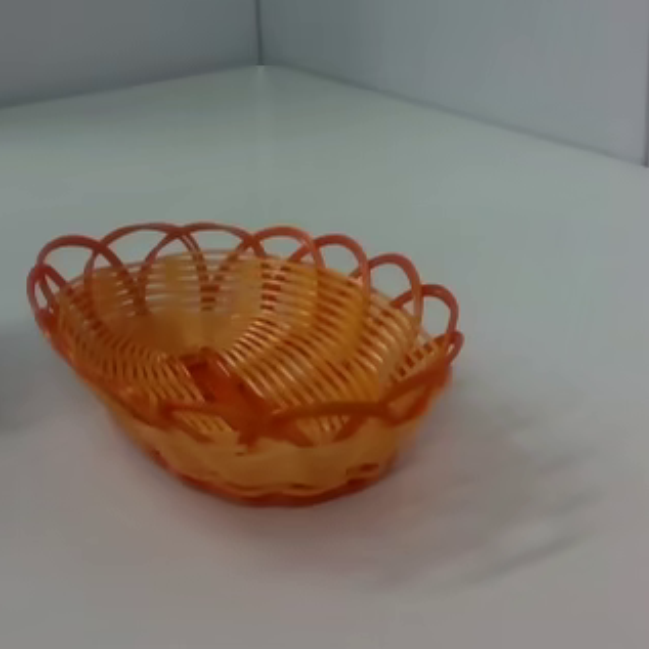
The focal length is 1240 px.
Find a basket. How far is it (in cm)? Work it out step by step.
Position in the image: (263, 371)
Edges: (62, 354), (448, 375)
Size in the image = √((448 − 62)² + (375 − 354)²) = 387 px
Actual size ≈ 12.5 cm
Distance = focal length × actual size ÷ size in the image = 1240 × 12.5 ÷ 387 = 40.1 cm
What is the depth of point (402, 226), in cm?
60.9
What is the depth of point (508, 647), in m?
0.306
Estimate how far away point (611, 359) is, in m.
0.455
